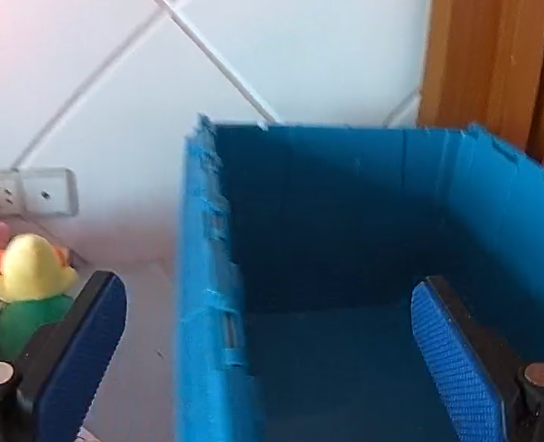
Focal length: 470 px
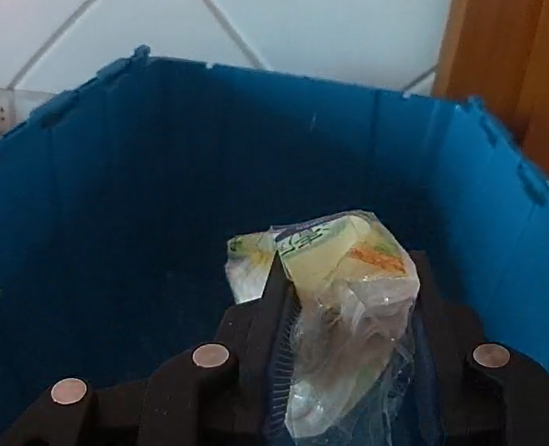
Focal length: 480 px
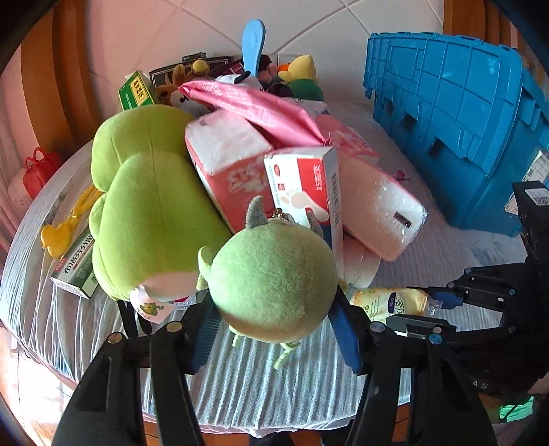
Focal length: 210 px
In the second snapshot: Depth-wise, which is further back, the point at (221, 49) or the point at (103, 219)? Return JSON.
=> {"value": "point at (221, 49)"}
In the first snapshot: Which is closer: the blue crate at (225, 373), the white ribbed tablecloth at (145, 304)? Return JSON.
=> {"value": "blue crate"}
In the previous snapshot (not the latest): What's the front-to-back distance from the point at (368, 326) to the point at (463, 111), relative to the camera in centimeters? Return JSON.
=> {"value_cm": 38.4}
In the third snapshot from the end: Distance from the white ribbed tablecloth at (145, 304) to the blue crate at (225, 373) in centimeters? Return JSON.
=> {"value_cm": 53.7}
